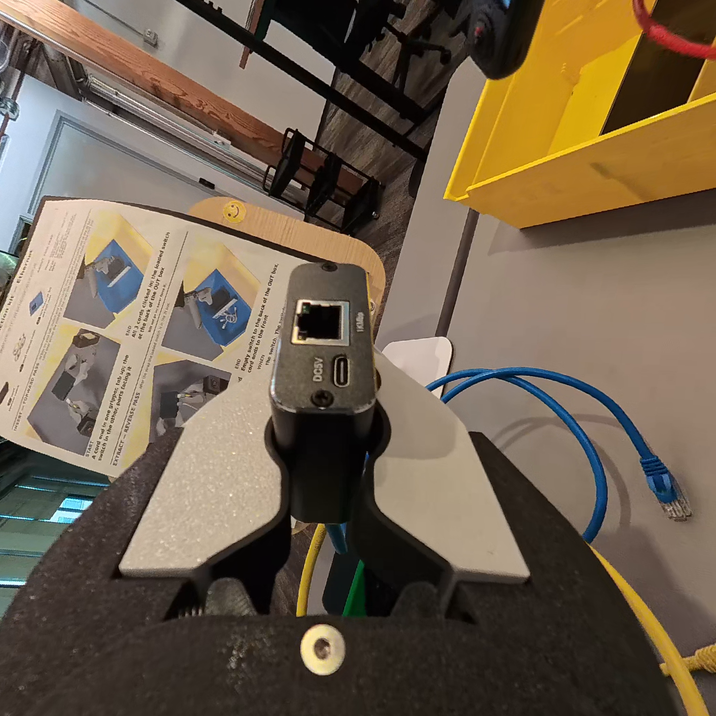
What is the distance between the camera and pixel column 88, row 109? Answer in a sentence.
=> The z-distance from the camera to pixel column 88, row 109 is 333 centimetres.
Quick one: pixel column 81, row 194 or the switch at column 324, row 352, which is farther out from the camera? Answer in a sentence.
=> For the switch at column 324, row 352 versus pixel column 81, row 194, the deeper object is pixel column 81, row 194.
closer to camera: pixel column 235, row 306 or pixel column 283, row 108? Answer in a sentence.
=> In the depth comparison of pixel column 235, row 306 and pixel column 283, row 108, the closer one is pixel column 235, row 306.
